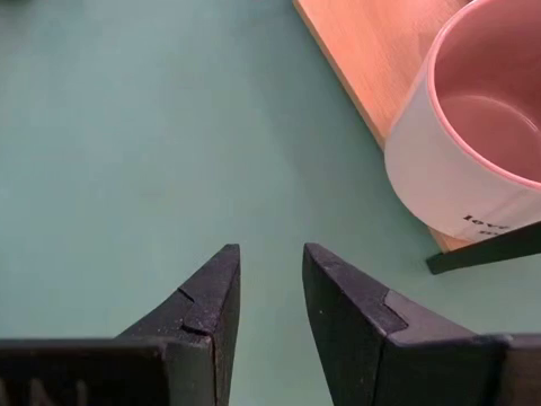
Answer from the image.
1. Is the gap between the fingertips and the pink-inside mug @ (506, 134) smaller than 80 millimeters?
no
